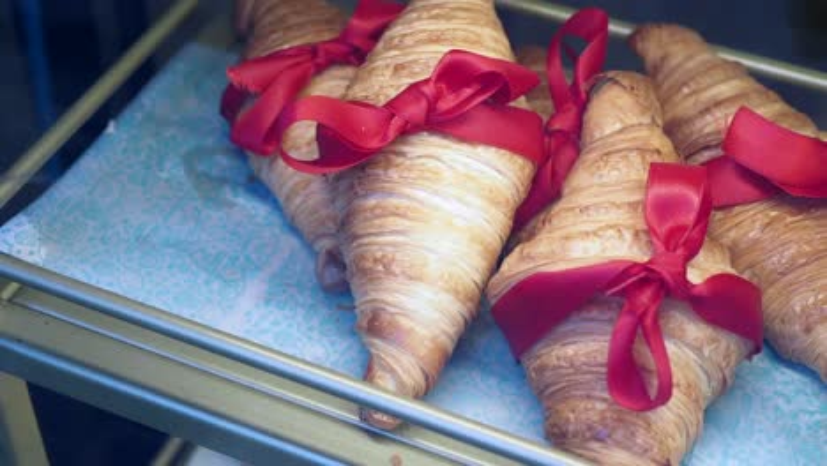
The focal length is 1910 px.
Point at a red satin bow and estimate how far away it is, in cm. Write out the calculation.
Pixel: (638, 288)
Endpoints: (518, 355), (705, 232)
Apparent size = √((705 − 518)² + (355 − 232)²) = 224 px
Real size ≈ 7.8 cm
Depth = focal length × real size / apparent size = 1910 × 7.8 / 224 = 66.5 cm
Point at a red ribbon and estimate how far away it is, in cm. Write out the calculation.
Pixel: (424, 106)
Endpoints: (276, 135), (538, 82)
Apparent size = √((538 − 276)² + (135 − 82)²) = 267 px
Real size ≈ 9.6 cm
Depth = focal length × real size / apparent size = 1910 × 9.6 / 267 = 68.7 cm
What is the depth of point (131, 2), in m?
0.886
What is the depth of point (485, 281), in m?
0.684
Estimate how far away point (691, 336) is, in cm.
66.1
